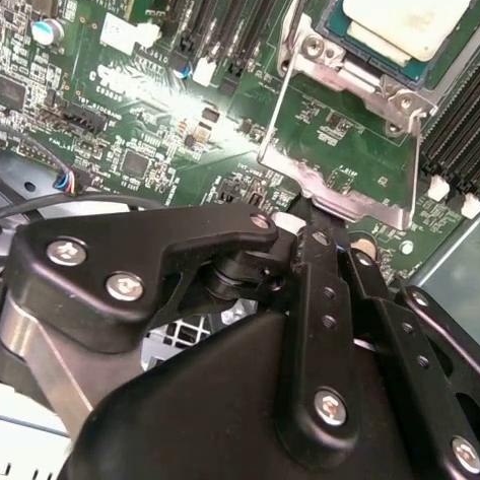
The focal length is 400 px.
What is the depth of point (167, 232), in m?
0.089
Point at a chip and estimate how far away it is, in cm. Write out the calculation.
Position in the image: (11, 93)
Edge pixels: (7, 107), (13, 81)
Apparent size = sqrt((13 - 7)^2 + (107 - 81)^2) = 27 px
Actual size ≈ 1.2 cm
Depth = focal length * actual size / apparent size = 400 * 1.2 / 27 = 17.8 cm
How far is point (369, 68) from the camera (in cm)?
16.6
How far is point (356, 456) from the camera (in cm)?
6.4
